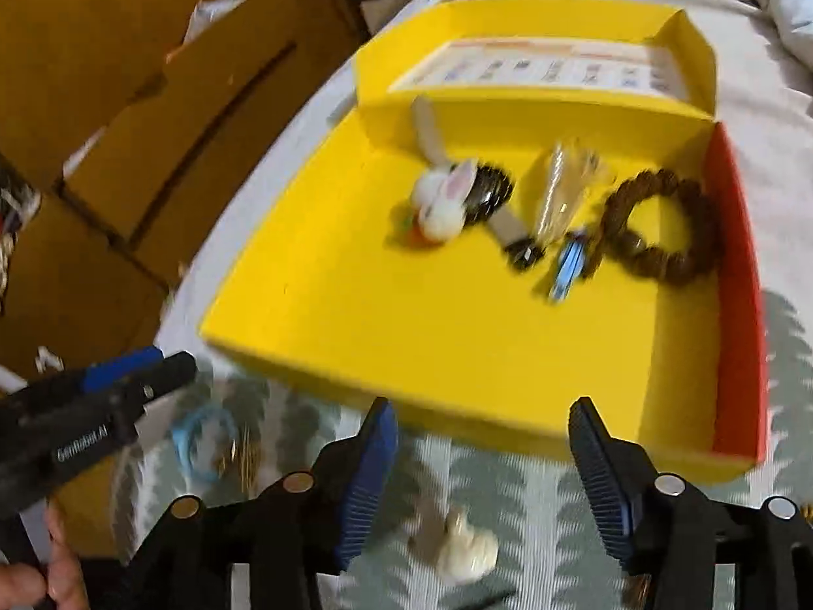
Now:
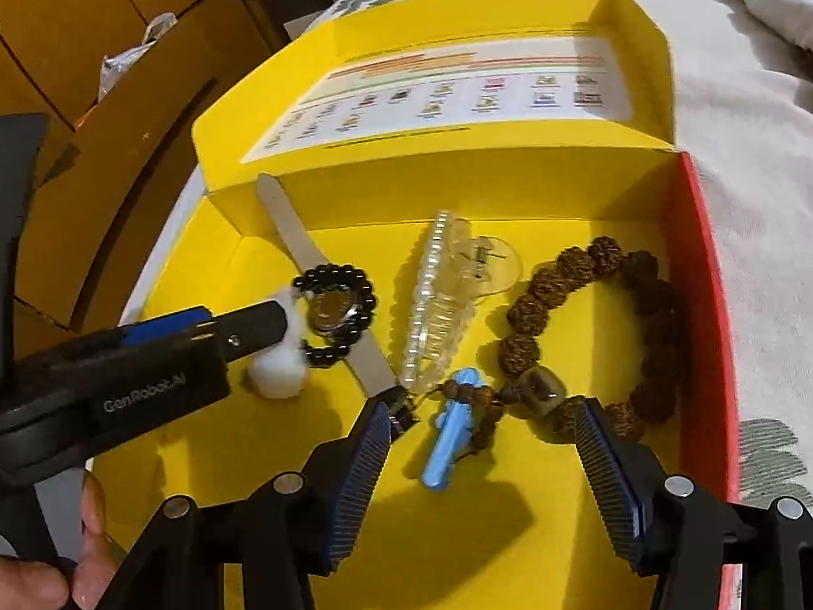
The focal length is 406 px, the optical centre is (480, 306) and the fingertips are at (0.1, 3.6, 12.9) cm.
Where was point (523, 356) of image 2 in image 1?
[616, 225]
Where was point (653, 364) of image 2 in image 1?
[698, 241]
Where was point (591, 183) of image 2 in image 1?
[660, 135]
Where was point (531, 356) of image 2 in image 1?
[621, 225]
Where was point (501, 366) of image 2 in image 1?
[602, 229]
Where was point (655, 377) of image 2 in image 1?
[700, 248]
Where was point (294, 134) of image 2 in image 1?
[437, 77]
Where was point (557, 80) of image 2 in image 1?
[637, 71]
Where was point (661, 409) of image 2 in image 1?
[704, 266]
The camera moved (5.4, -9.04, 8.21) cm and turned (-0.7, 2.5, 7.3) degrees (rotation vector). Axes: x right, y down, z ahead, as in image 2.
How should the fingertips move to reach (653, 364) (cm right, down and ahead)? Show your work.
Same point in image 1: (698, 241)
Lens distortion: too large to triangulate
Depth by eye ≈ 16.0 cm
Right of the camera ≈ 7.4 cm
Down from the camera ≈ 2.5 cm
Offset = (right, down, depth) − fingertips = (7.4, 2.5, 16.0) − (0.1, 3.6, 12.9) = (7.3, -1.1, 3.1) cm
If I closed now, would that point be between the fingertips? no
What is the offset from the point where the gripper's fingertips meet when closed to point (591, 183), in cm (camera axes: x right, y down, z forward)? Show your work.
Same point in image 1: (660, 135)
Lens distortion: too large to triangulate
Depth by eye ≈ 20.5 cm
Right of the camera ≈ 6.0 cm
Down from the camera ≈ -6.6 cm
Offset = (right, down, depth) − fingertips = (6.0, -6.6, 20.5) − (0.1, 3.6, 12.9) = (5.9, -10.2, 7.6) cm
If I closed now, would that point be between the fingertips? no
